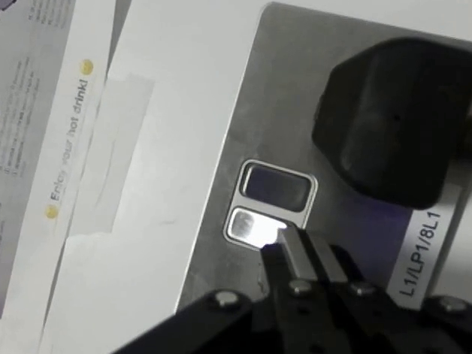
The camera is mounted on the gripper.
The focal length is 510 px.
* **the black plug seen at (400, 90) width, estimated:** 4.4 cm
